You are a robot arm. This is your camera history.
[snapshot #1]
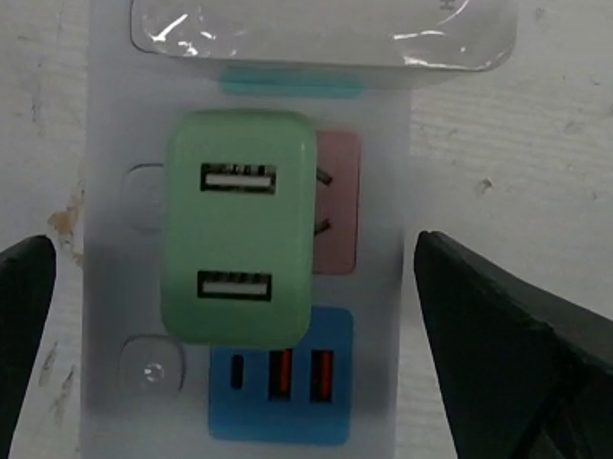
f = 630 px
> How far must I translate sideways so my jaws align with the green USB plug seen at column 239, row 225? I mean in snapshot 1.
right: 0.3 centimetres
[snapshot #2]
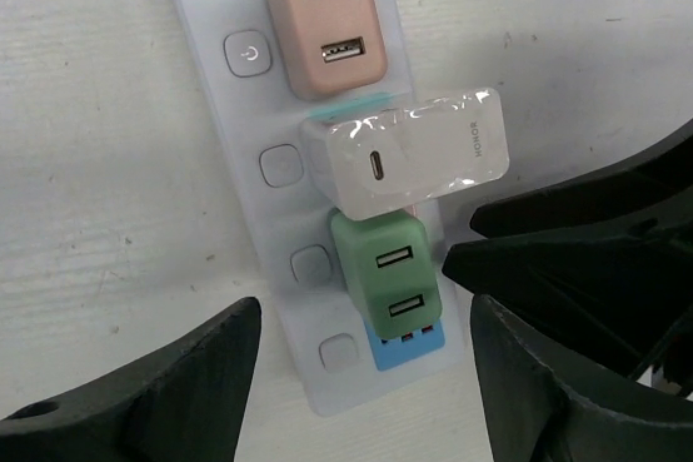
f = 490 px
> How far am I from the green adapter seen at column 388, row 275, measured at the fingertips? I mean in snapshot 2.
roughly 1.8 centimetres
